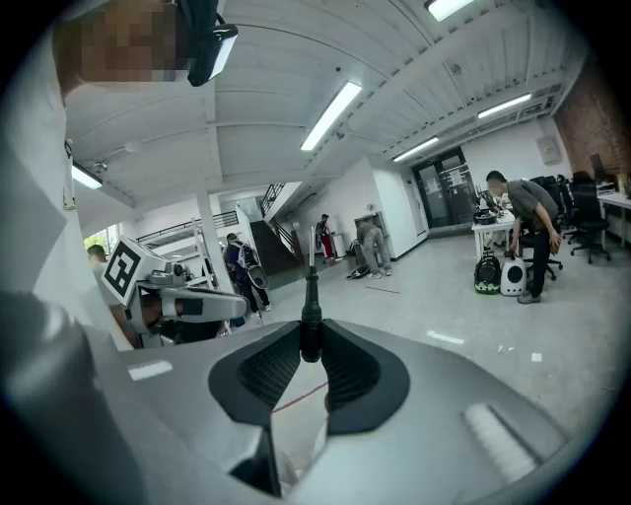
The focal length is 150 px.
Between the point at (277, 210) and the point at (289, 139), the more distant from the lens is the point at (277, 210).
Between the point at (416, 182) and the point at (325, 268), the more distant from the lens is the point at (416, 182).
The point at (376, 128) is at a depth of 2.37 m.
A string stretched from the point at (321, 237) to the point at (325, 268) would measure 1.36 m.
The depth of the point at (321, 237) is 4.70 m.
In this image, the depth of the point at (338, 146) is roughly 2.74 m.
